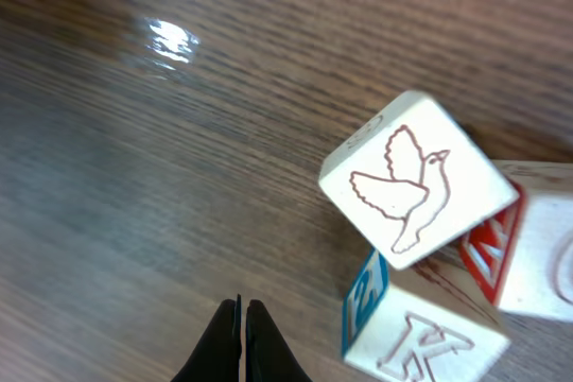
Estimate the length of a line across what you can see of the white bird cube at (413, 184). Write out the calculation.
True size ≈ 2.9 cm
Opposite edges: (360, 231), (468, 137)
Size in the image = √((468 − 360)² + (231 − 137)²) = 143 px
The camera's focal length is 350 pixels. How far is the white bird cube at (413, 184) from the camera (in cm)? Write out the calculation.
Distance from the camera = focal length × true size / size in the image = 350 × 2.9 / 143 = 7.1 cm
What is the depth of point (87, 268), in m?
0.15
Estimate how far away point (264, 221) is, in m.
0.12
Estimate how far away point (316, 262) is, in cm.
11.9
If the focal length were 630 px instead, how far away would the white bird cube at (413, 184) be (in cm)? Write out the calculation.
Distance from the camera = focal length × true size / size in the image = 630 × 2.9 / 143 = 12.8 cm
